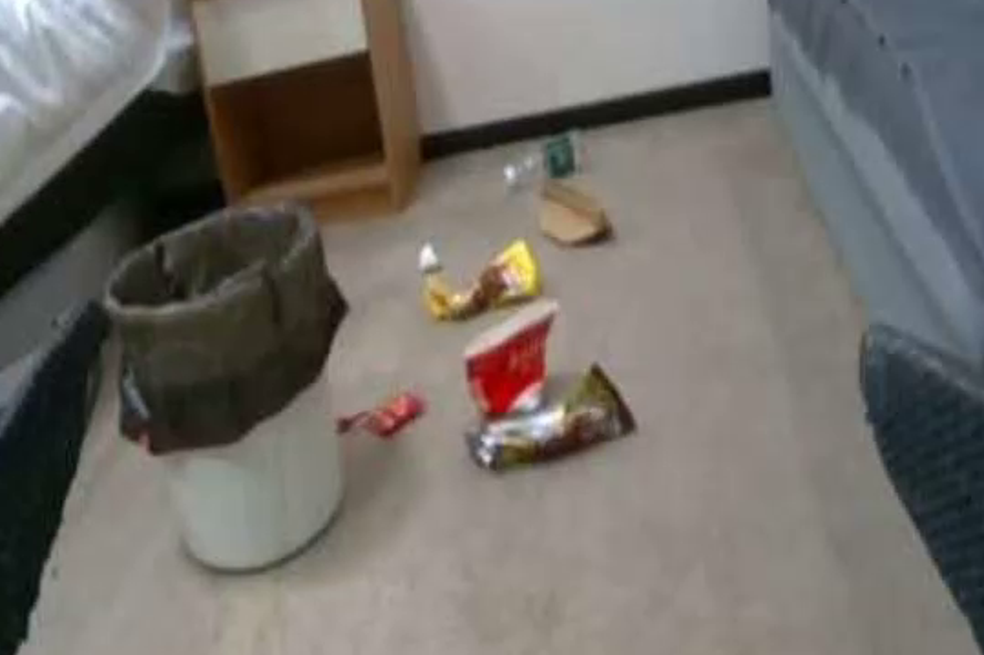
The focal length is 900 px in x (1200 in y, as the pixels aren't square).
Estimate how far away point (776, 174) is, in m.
1.64
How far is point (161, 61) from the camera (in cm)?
175.4
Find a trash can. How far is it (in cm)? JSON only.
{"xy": [225, 311], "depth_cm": 91.1}
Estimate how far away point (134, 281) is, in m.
1.07
